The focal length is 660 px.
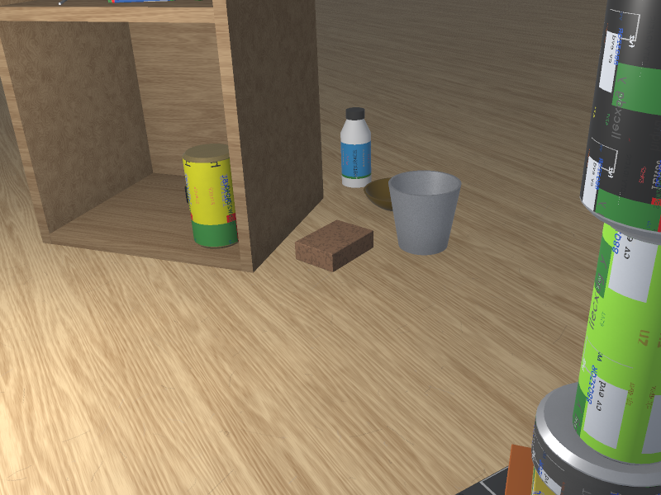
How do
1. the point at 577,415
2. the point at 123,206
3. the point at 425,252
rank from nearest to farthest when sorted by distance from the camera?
1. the point at 577,415
2. the point at 425,252
3. the point at 123,206

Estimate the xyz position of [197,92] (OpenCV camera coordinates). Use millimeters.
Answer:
(-206, -241, 1019)

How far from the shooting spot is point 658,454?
0.335 meters

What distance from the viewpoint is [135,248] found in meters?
0.860

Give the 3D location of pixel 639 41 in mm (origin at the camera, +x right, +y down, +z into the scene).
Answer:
(120, -80, 254)

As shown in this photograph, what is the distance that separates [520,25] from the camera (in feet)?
8.453

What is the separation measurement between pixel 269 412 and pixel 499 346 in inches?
9.44

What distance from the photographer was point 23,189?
1.110 m

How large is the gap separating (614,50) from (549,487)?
239mm

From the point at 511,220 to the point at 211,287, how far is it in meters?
0.430

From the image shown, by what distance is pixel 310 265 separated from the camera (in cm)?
82.4

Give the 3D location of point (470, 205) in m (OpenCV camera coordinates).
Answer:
(0.209, -0.064, 0.979)

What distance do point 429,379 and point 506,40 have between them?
195.6cm

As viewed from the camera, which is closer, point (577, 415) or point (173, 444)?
point (577, 415)

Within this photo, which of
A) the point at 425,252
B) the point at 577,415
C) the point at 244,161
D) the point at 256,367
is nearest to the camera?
the point at 577,415

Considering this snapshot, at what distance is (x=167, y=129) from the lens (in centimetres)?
106.8

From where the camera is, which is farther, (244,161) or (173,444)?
(244,161)

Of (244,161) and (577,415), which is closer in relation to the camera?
(577,415)

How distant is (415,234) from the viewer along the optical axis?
0.823 meters

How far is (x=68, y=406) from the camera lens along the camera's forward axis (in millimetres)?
594

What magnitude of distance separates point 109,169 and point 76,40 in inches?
7.65

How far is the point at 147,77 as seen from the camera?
1.038 m

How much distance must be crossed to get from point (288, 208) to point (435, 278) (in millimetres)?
233
